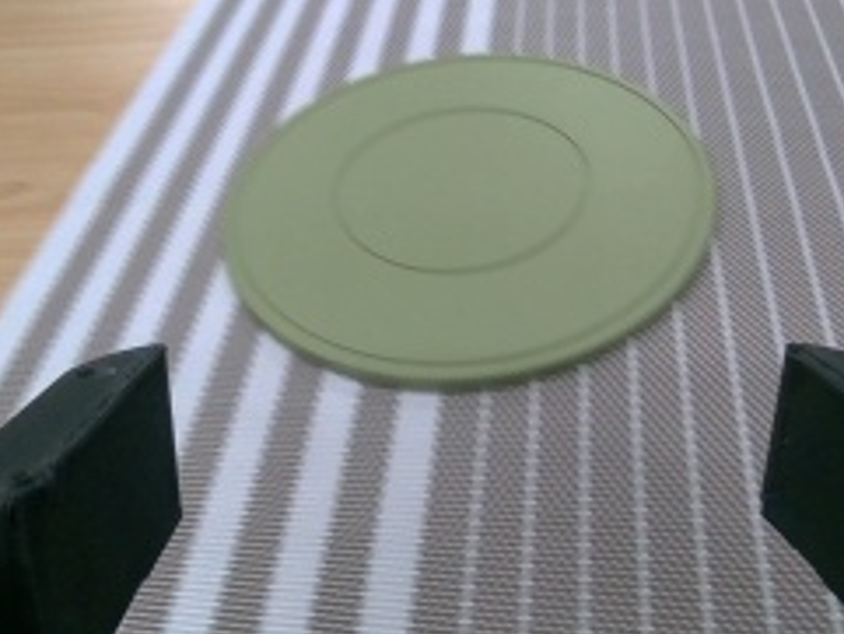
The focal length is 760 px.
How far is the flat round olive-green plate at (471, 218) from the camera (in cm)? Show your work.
True size ≈ 15.6 cm
Edges: (225, 222), (712, 222)
Size in the image = 712 − 225 = 487 px
Distance = focal length × true size / size in the image = 760 × 15.6 / 487 = 24.3 cm
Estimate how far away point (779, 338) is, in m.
0.205
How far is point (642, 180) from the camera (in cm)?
24.4
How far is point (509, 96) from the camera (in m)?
0.283
